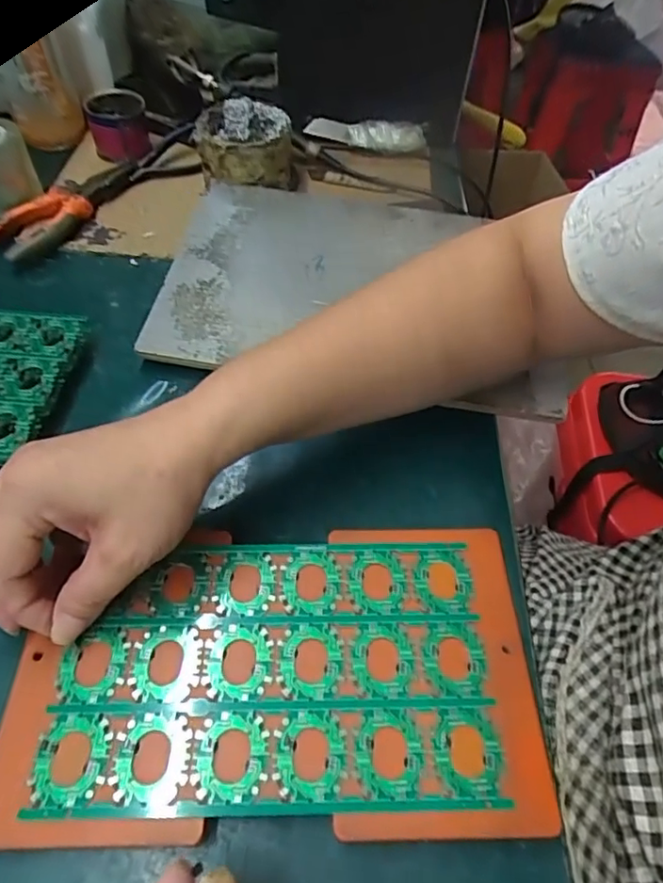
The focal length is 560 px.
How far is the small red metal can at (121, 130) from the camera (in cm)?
55.4
